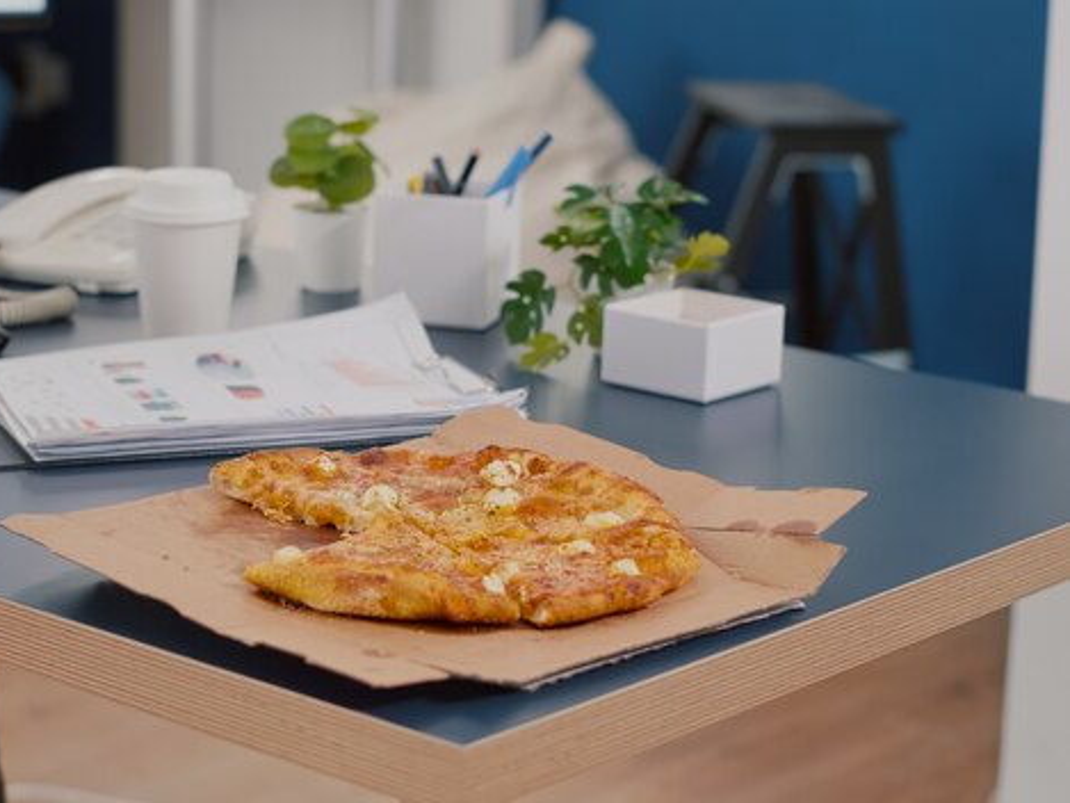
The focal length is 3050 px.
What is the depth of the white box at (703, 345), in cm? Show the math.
Edges: (602, 336), (783, 354)
Real span across the line of sight ≈ 13.1 cm
Apparent span = √((783 - 602)² + (354 - 336)²) = 182 px
Distance = focal length · real span / apparent span = 3050 · 13.1 / 182 = 219.5 cm
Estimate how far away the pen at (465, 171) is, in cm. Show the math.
Edges: (477, 151), (455, 195)
Real span across the line of sight ≈ 4.0 cm
Apparent span = √((477 - 455)² + (195 - 151)²) = 49 px
Distance = focal length · real span / apparent span = 3050 · 4.0 / 49 = 249.0 cm
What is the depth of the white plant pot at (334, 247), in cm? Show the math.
Edges: (318, 201), (318, 294)
Real span across the line of sight ≈ 7.6 cm
Apparent span = 294 - 201 = 93 px
Distance = focal length · real span / apparent span = 3050 · 7.6 / 93 = 249.2 cm
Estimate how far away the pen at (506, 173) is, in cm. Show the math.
Edges: (529, 147), (491, 196)
Real span across the line of sight ≈ 4.8 cm
Apparent span = √((529 - 491)² + (196 - 147)²) = 62 px
Distance = focal length · real span / apparent span = 3050 · 4.8 / 62 = 236.1 cm
